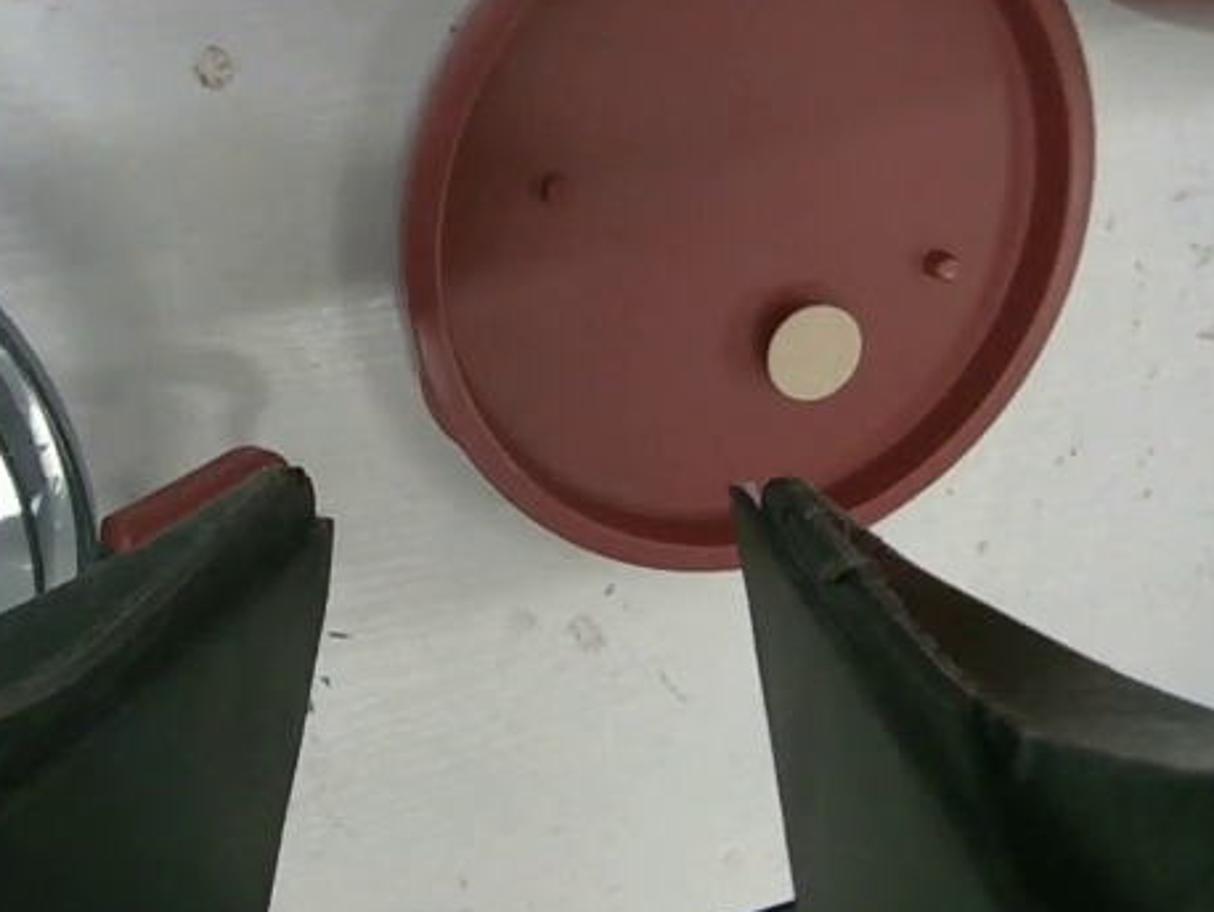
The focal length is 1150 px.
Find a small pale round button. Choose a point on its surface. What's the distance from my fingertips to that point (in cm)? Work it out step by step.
Where the fingertips would meet: at (534, 494), depth ≈ 14.9 cm
Small pale round button: at (817, 338), depth ≈ 23.7 cm
Ahead = object depth - fingertip depth = 23.7 - 14.9 = 8.8 cm
Right of the fingertips ≈ 5.5 cm
Down from the fingertips ≈ -2.2 cm
Distance = √(ahead² + right² + down²) = √(8.8² + 5.5² + (-2.2)²) = 10.6 cm
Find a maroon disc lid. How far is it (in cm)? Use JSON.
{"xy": [756, 144], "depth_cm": 22.3}
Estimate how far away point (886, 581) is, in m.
0.10
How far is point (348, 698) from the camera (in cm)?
24.7
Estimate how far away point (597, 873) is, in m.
0.29
